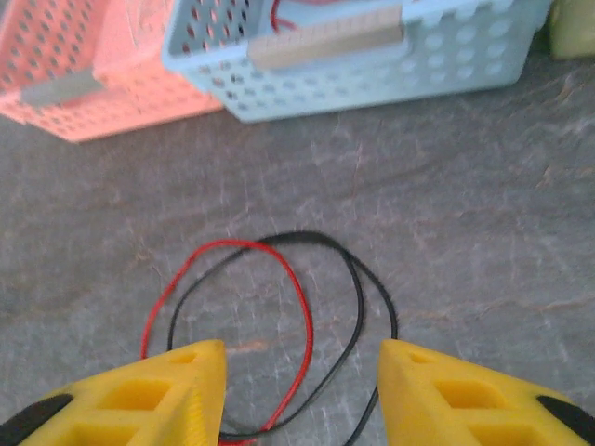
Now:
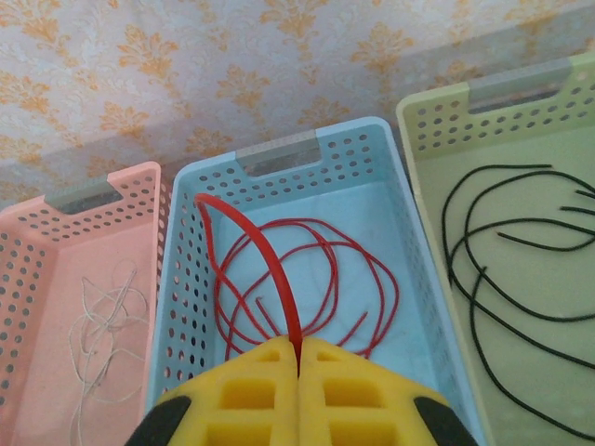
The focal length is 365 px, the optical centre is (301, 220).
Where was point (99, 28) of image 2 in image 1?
out of view
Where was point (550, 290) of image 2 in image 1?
out of view
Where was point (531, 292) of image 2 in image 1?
out of view
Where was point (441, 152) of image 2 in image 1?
out of view
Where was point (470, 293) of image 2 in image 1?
out of view
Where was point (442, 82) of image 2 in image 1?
out of view
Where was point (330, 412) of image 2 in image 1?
on the gripper
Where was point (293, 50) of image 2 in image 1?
out of view
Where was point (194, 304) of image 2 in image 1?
out of view
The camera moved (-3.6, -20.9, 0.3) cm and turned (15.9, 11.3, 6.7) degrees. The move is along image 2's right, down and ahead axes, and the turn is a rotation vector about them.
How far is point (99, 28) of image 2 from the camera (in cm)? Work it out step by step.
Match in image 1: out of view, so can't triangulate
Depth by eye ≈ 31.6 cm
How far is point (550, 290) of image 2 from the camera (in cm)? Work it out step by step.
Match in image 1: out of view, so can't triangulate
Depth by eye ≈ 29.0 cm
